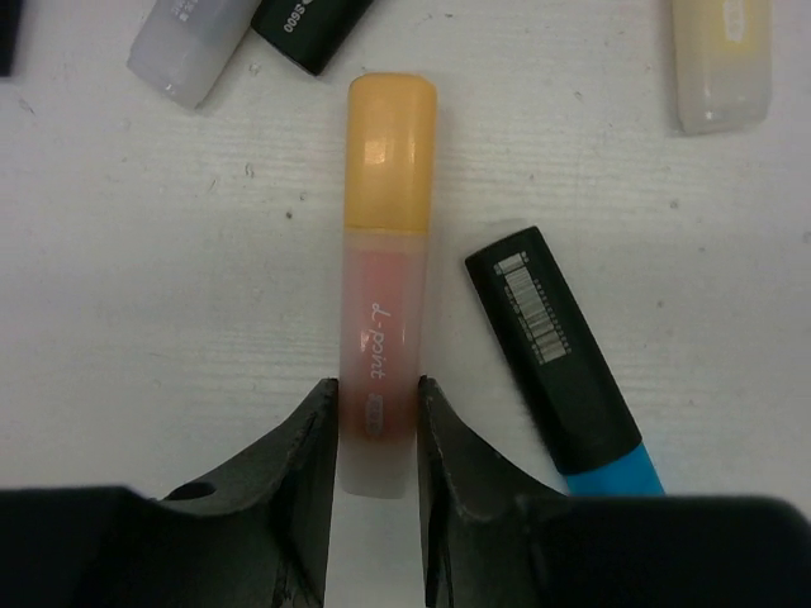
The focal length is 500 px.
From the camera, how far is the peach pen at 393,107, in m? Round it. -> roughly 0.13 meters
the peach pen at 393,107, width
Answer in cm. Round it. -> roughly 2 centimeters
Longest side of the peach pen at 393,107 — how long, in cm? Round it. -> roughly 12 centimeters
